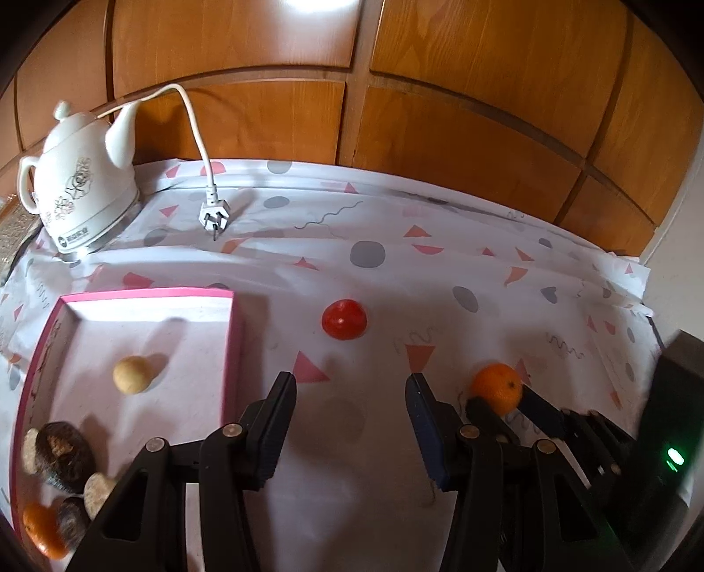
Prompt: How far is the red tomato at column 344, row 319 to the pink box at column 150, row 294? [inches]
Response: 5.7

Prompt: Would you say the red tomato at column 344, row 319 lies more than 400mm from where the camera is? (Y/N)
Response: N

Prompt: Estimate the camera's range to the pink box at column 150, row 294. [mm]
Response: 158

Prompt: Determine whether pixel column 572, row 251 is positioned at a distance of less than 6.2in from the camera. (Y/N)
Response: N

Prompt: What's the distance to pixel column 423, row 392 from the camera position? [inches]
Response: 4.0

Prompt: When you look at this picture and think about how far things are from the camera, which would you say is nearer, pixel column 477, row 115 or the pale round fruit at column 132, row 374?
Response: pale round fruit at column 132, row 374

